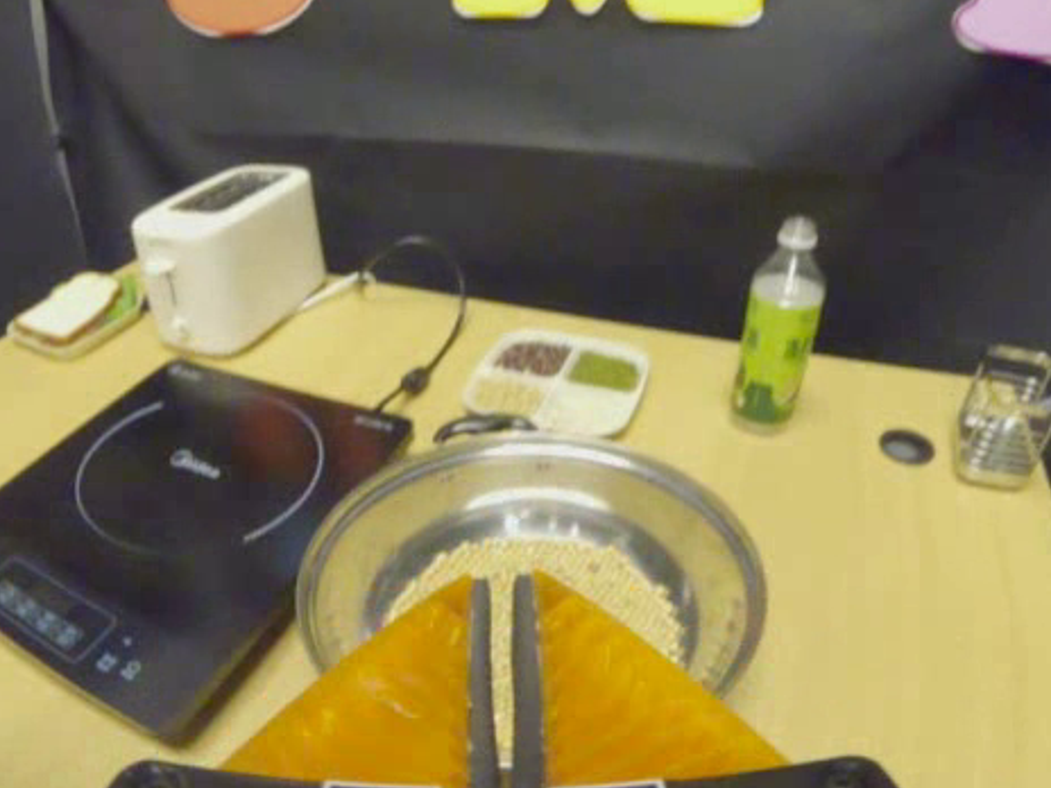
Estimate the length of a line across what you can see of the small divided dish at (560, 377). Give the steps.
Physical size ≈ 16.2 cm
Edge pixels: (477, 365), (639, 398)
Size in the image = √((639 - 477)² + (398 - 365)²) = 165 px
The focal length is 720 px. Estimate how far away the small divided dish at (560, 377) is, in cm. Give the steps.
Depth = focal length · physical size / size in the image = 720 · 16.2 / 165 = 70.7 cm
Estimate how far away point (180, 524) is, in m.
0.452
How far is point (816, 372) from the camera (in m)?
0.707
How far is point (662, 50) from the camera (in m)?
0.756
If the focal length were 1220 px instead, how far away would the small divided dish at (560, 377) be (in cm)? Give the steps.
Depth = focal length · physical size / size in the image = 1220 · 16.2 / 165 = 119.8 cm
